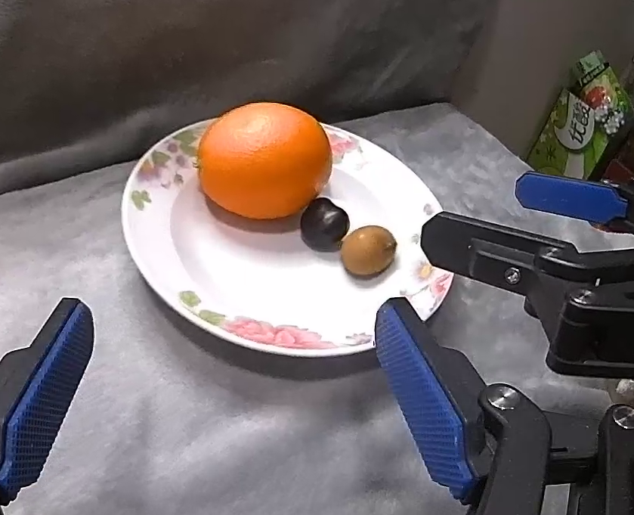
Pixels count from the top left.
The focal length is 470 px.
I'd like to know which is nearer the camera: pixel (476, 229) or pixel (449, 299).

Pixel (476, 229).

Could you estimate how far pixel (62, 201) is from the camera (centimeters)?

23.8 cm.

Where along the depth axis is pixel (458, 65), counting from the camera (centimeters)?

41.8 cm.

What's the distance from my viewpoint to pixel (276, 210) (centimeters)?

24.7 cm.

How much more distant from the viewpoint is pixel (511, 49) than pixel (66, 39) (centimeters)?

29.5 cm.

What's the distance between pixel (66, 39) and pixel (449, 299) (centimeters)?

25.8 cm.

What's the length of the vector from pixel (511, 49) to pixel (62, 201) (centimeters)?

51.5 cm.

